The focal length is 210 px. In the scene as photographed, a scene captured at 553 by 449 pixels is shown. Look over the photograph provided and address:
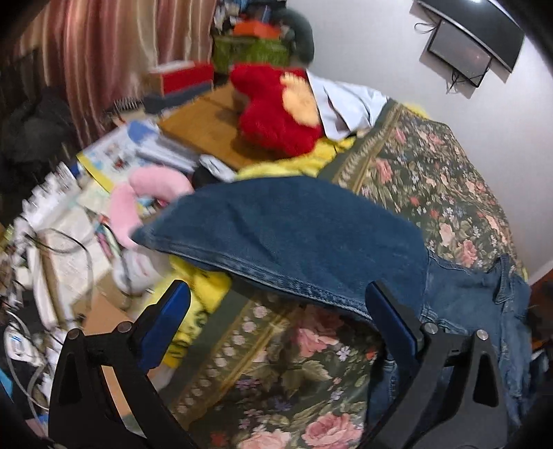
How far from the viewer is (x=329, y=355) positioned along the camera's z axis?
0.166 metres

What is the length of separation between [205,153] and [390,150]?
0.410m

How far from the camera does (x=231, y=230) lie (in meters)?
0.190

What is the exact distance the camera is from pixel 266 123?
14.08 inches

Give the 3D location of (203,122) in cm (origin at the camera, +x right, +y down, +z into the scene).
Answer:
(-17.2, -23.4, 43.5)

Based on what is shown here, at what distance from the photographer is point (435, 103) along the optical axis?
3.164ft

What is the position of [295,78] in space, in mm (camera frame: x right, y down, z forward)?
(43, -339, 417)

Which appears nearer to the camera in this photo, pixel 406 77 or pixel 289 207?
pixel 289 207

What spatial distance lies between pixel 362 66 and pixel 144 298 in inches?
65.02

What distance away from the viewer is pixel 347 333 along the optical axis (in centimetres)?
17.5

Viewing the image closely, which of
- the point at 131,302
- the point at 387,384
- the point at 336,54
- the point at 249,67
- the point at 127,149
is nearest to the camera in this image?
the point at 387,384

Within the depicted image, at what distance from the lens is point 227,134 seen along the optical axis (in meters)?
0.430

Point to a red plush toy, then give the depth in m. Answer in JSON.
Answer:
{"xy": [276, 113], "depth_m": 0.368}

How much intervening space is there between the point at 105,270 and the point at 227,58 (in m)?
1.440

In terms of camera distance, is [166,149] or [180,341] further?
[166,149]

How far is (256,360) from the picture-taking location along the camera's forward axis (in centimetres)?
17.2

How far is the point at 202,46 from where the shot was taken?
1.027 meters

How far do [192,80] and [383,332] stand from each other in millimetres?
967

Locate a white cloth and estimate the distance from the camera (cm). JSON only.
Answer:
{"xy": [345, 104], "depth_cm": 48.2}
